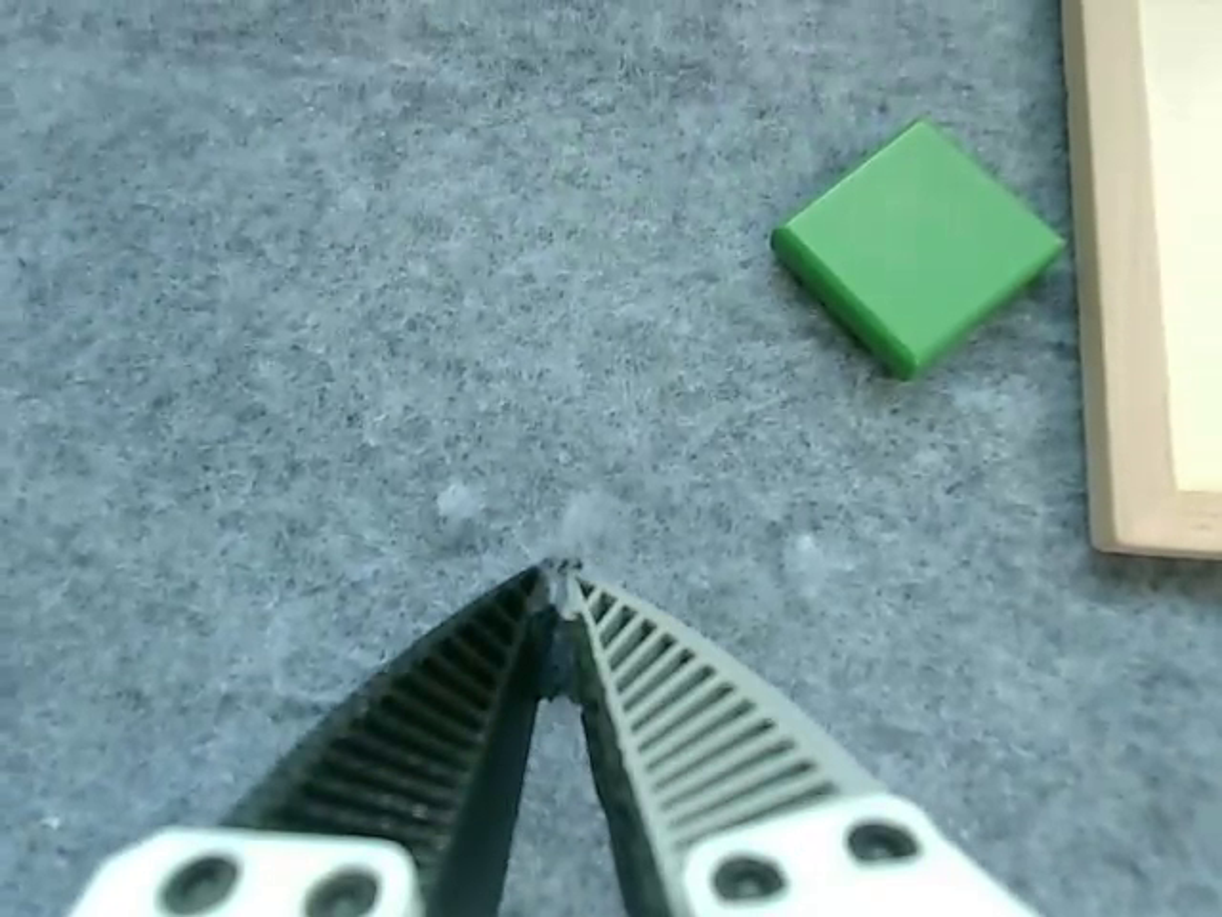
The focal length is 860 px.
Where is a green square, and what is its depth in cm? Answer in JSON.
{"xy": [919, 247], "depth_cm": 14.7}
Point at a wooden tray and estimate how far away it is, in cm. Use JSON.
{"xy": [1142, 58], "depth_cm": 15.2}
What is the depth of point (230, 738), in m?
0.15
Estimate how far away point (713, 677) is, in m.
0.10
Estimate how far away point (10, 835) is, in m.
0.15
